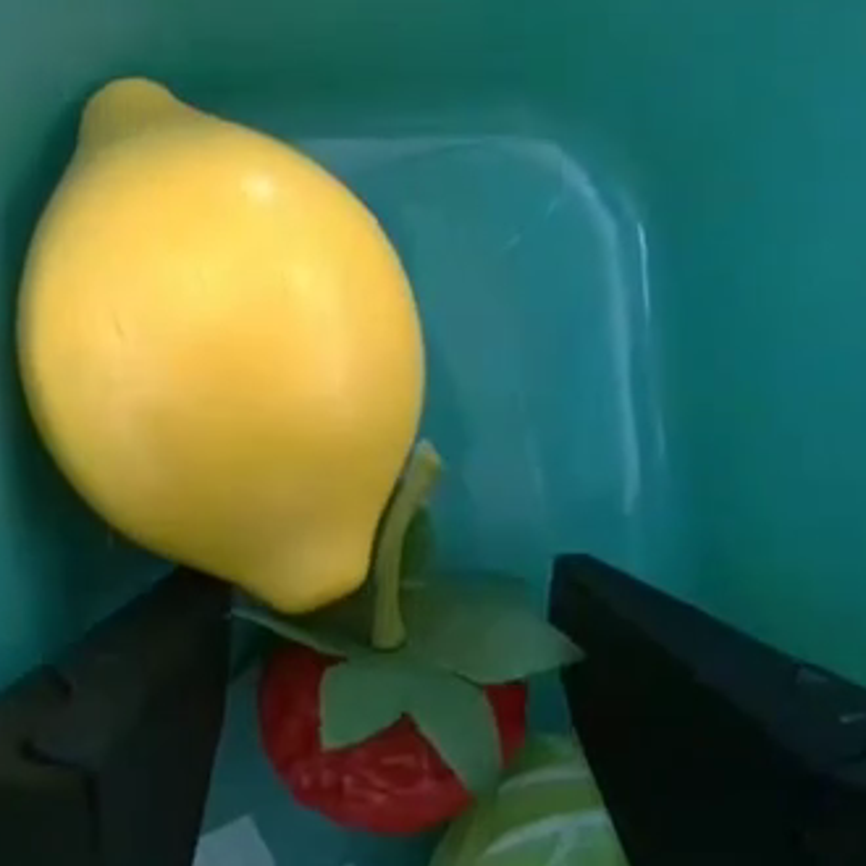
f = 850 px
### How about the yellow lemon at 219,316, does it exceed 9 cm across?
no

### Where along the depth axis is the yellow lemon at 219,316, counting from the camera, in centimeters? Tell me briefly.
The depth of the yellow lemon at 219,316 is 8 cm.

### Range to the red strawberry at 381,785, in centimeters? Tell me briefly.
The red strawberry at 381,785 sits 10 cm from the camera.

